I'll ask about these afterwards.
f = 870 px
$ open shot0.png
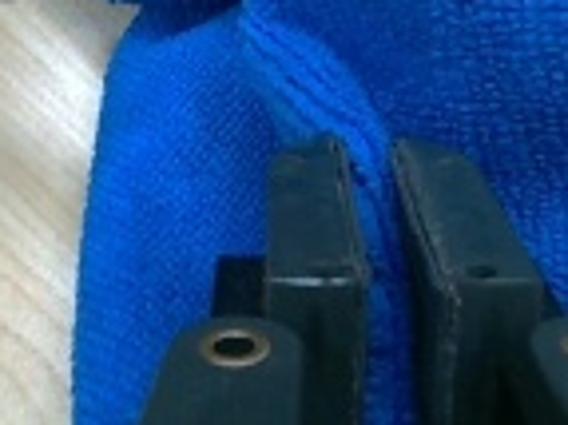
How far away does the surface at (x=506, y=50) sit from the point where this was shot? I'd estimate 0.100 meters.
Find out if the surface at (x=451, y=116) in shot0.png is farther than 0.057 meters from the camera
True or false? True
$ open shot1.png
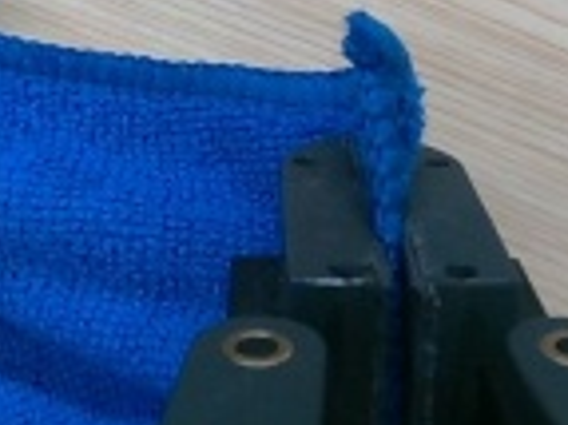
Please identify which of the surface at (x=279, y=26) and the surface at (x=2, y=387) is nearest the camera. The surface at (x=2, y=387) is in front.
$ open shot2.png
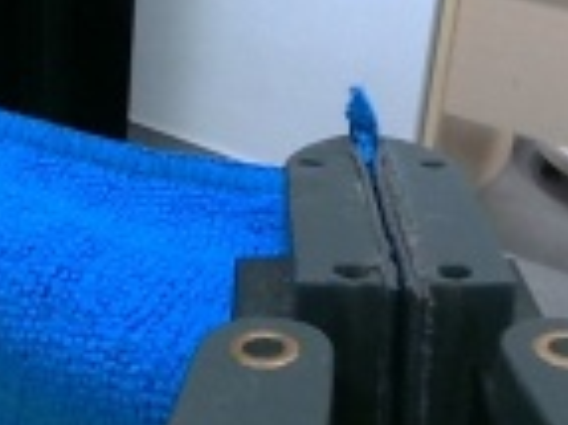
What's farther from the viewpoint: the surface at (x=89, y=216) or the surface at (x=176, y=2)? That's the surface at (x=176, y=2).
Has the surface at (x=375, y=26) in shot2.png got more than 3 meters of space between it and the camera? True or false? False
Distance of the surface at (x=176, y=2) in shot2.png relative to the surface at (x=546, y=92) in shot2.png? 0.838 meters
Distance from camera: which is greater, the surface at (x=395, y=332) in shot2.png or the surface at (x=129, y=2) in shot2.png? The farther one is the surface at (x=129, y=2) in shot2.png.
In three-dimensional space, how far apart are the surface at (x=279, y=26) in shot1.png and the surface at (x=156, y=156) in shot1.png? Approximately 0.086 meters.
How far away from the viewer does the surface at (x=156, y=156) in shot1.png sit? It's roughly 0.102 meters from the lens.
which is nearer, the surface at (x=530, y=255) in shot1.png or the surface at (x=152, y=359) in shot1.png I'd say the surface at (x=152, y=359) in shot1.png.
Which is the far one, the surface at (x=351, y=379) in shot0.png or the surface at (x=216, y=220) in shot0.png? The surface at (x=216, y=220) in shot0.png lies farther out.
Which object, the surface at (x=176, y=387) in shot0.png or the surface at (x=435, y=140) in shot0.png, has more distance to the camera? The surface at (x=435, y=140) in shot0.png lies farther out.
